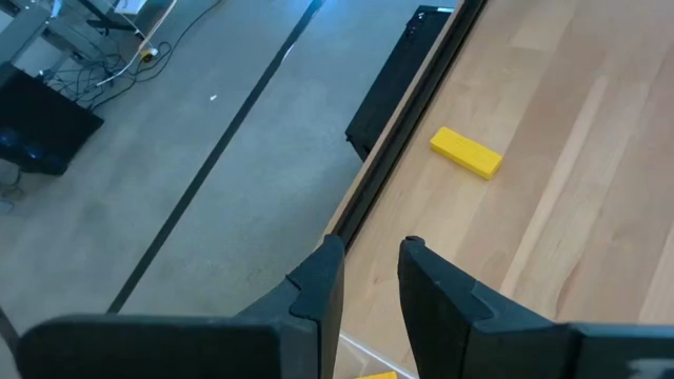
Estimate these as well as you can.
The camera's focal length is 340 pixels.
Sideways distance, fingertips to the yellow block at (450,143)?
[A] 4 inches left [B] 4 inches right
[B] 4 inches right
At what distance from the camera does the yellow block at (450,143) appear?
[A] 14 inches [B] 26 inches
[A] 14 inches
